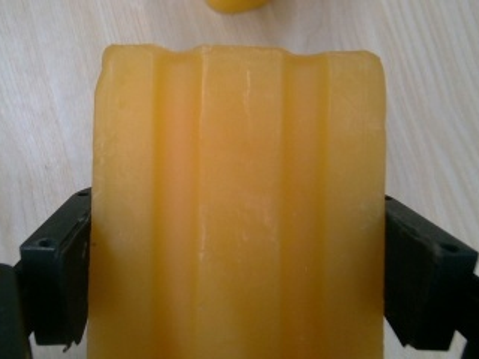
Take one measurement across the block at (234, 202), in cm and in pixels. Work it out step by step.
Physical size ≈ 6.7 cm
Edges: (91, 201), (383, 204)
Apparent size = √((383 − 91)² + (204 − 201)²) = 292 px
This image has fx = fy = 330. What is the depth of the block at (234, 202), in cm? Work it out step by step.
Distance from the camera = focal length × physical size / apparent size = 330 × 6.7 / 292 = 7.6 cm
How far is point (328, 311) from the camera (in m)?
0.073
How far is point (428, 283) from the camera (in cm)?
6.4
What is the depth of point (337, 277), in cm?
7.4
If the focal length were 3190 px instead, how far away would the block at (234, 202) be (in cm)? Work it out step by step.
Distance from the camera = focal length × physical size / apparent size = 3190 × 6.7 / 292 = 73.2 cm
